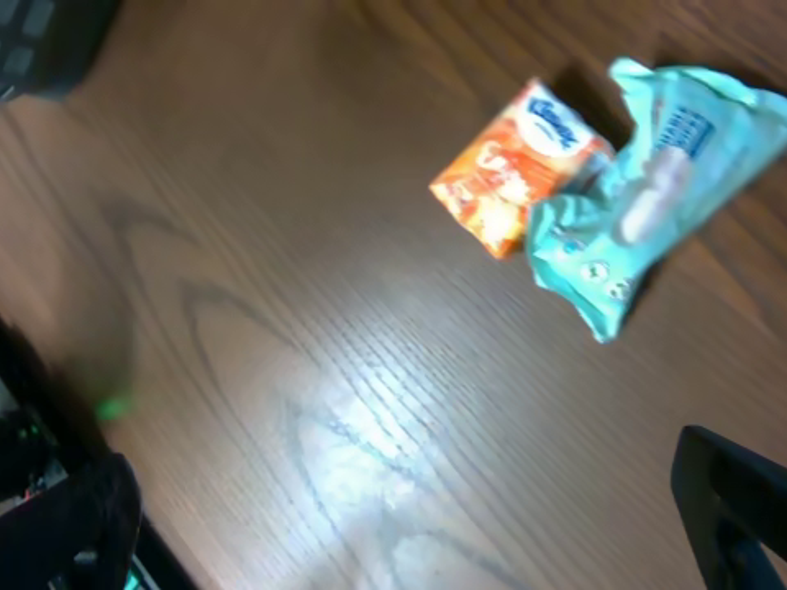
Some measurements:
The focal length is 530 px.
### Someone directly in front of the camera, looking back at it, wants to face the teal packet at (656, 156). Should they turn right or left?
[1] left
[2] right
1

### For someone behind the camera facing the same way, is the teal packet at (656, 156) on their left-hand side?
[1] yes
[2] no
2

### If the robot turns its camera a little to the right, does the orange tissue pack move toward the middle of the view?
[1] no
[2] yes
2

### Where, right or left, would the orange tissue pack be in a left-right mirrored copy of the picture?
[1] left
[2] right
1

